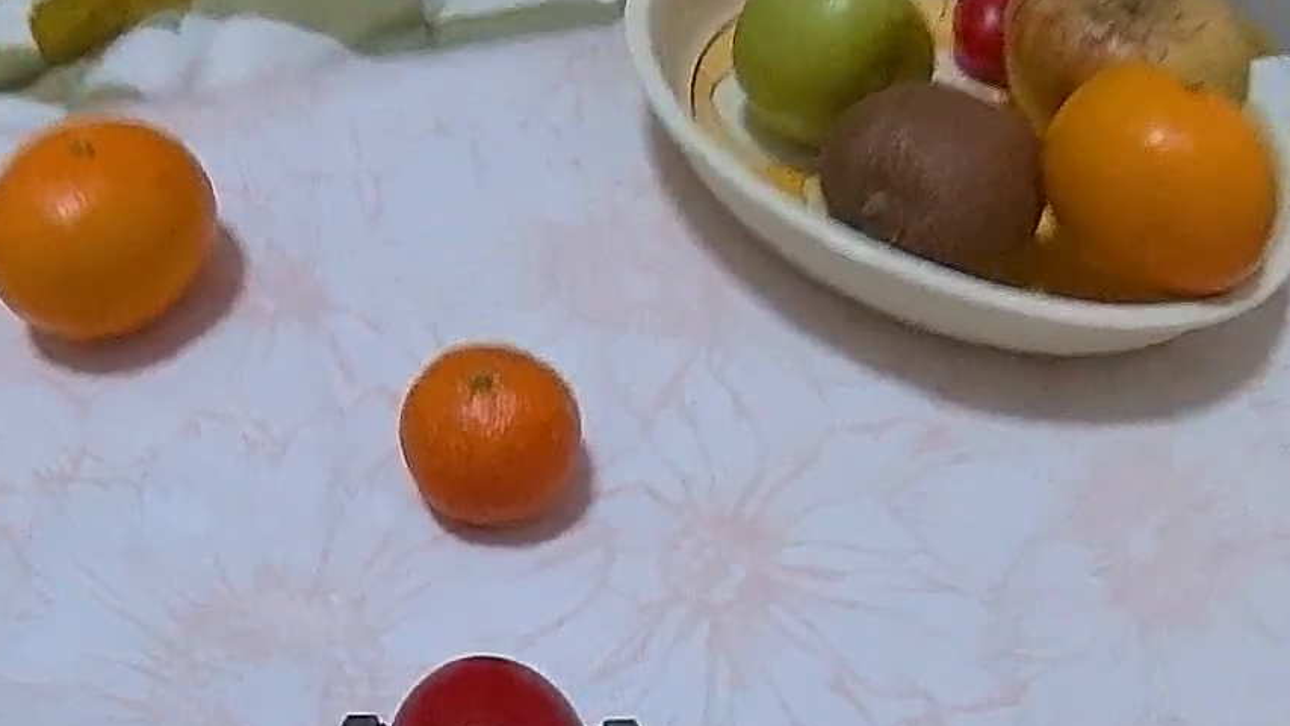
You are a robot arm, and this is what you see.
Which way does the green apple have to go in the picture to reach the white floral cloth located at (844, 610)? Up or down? down
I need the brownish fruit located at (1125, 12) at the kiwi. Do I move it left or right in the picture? left
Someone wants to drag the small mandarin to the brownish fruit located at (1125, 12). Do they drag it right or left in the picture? right
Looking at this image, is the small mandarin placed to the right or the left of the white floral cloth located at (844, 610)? left
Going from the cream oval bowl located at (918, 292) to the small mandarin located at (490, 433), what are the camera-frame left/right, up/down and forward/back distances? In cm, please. left: 9.2 cm; down: 3.1 cm; back: 1.1 cm
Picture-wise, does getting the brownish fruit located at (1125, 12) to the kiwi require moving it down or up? down
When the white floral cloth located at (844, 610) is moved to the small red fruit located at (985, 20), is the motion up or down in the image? up
